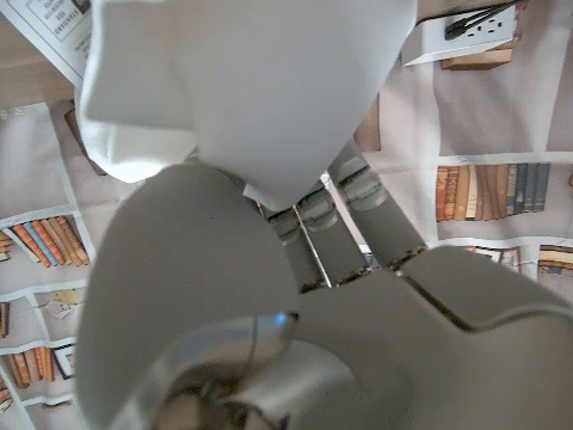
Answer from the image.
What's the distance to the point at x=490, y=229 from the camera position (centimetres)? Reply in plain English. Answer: The range from the camera to the point at x=490, y=229 is 55.8 cm.
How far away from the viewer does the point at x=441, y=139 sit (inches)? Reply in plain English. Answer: From the lens, the point at x=441, y=139 is about 20.4 in away.
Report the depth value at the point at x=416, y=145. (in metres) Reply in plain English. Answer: The z-distance from the camera to the point at x=416, y=145 is 0.517 m.
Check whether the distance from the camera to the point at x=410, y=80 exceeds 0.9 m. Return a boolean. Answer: false
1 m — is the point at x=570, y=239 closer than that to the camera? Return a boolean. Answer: true
